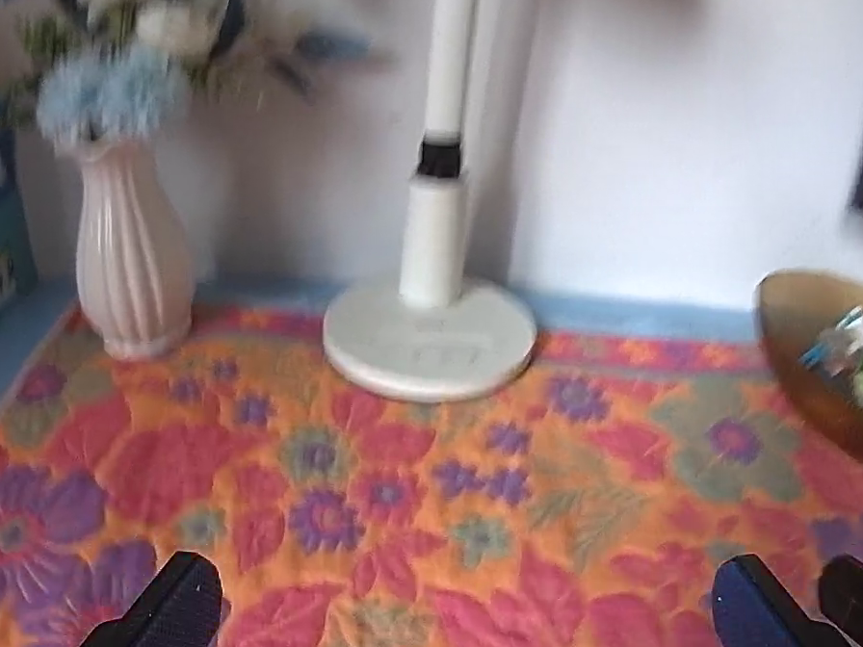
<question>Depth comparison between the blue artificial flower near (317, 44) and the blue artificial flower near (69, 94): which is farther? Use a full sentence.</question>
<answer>Comparing the blue artificial flower near (317, 44) with the blue artificial flower near (69, 94), the object at greater depth is the blue artificial flower near (317, 44).</answer>
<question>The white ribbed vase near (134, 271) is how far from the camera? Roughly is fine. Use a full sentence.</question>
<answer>From the lens, the white ribbed vase near (134, 271) is about 35 centimeters away.</answer>
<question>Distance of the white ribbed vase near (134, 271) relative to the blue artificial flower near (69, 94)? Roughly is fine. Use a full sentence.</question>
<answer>distance from the blue artificial flower near (69, 94) to the white ribbed vase near (134, 271) is roughly 13 centimeters</answer>
